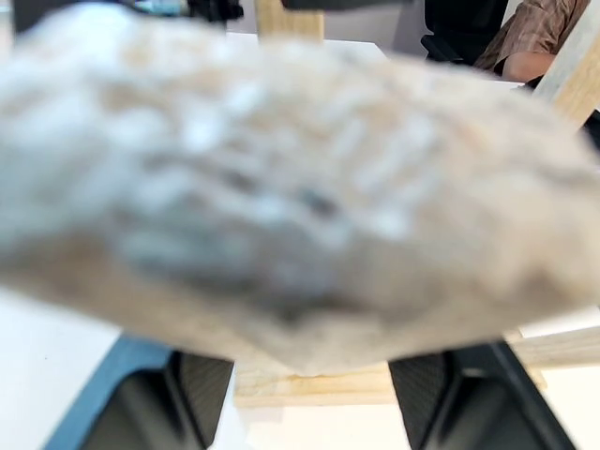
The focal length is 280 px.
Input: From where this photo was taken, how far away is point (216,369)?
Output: About 7.3 centimeters.
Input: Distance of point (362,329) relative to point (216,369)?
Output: Close to 4.3 centimeters.
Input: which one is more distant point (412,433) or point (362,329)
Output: Point (412,433) is the more distant one.
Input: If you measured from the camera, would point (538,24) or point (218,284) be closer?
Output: Looks like point (218,284).
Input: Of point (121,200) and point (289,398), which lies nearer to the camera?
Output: Point (121,200) is in front.
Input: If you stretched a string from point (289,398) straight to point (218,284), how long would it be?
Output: Somewhere around 18.3 centimeters.
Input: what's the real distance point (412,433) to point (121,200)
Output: Best guess: 8.4 centimeters.
